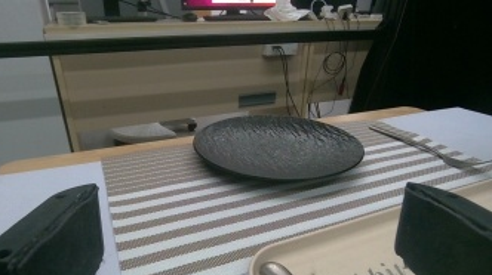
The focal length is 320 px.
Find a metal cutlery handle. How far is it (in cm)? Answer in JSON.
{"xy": [274, 274], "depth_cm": 22.2}
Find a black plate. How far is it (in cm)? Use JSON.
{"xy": [263, 147], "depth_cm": 42.0}
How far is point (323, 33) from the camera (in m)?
1.268
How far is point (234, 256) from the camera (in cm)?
25.0
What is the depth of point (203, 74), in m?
1.479
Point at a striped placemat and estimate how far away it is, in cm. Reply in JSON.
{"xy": [196, 218], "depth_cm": 29.6}
